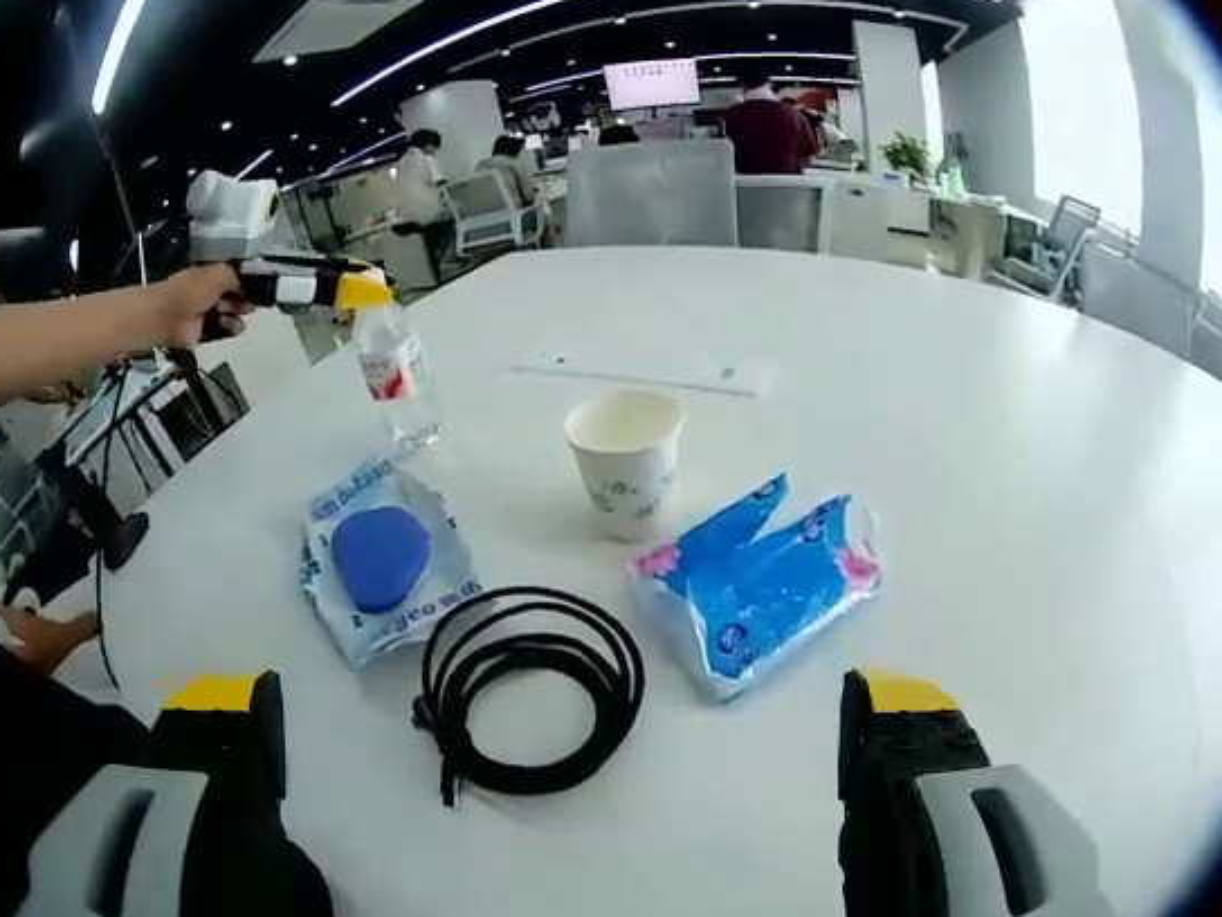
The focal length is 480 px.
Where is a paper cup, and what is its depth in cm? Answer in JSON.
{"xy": [623, 434], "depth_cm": 30.6}
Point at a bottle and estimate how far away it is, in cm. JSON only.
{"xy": [387, 344], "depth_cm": 40.1}
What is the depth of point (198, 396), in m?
0.821
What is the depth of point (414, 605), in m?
0.306
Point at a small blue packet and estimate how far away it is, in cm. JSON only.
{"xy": [731, 594], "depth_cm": 23.6}
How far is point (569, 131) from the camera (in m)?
2.957
